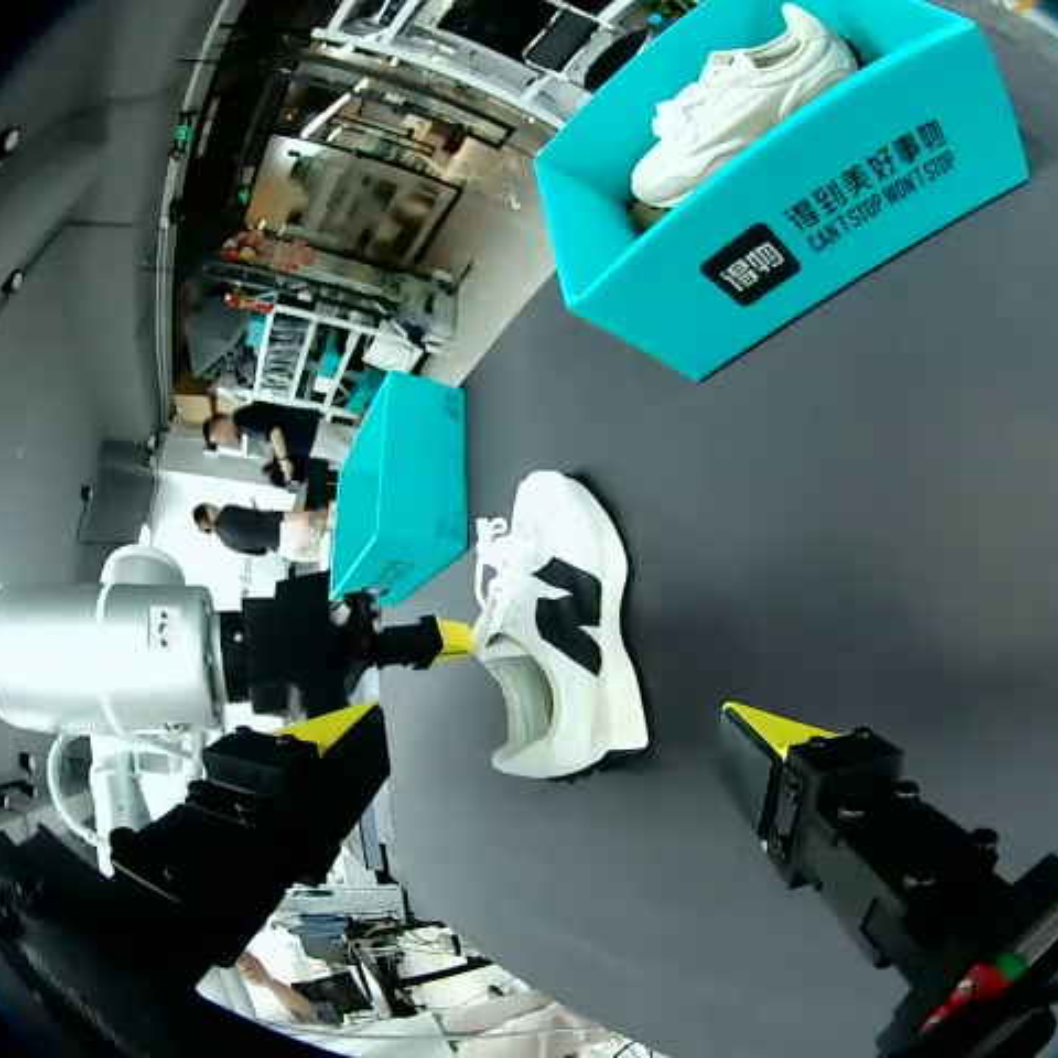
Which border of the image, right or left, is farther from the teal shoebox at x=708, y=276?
left

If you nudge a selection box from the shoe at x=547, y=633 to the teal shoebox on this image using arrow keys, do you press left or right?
right

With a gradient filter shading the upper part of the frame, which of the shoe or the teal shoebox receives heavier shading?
the teal shoebox

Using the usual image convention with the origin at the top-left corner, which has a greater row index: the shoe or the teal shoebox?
the shoe

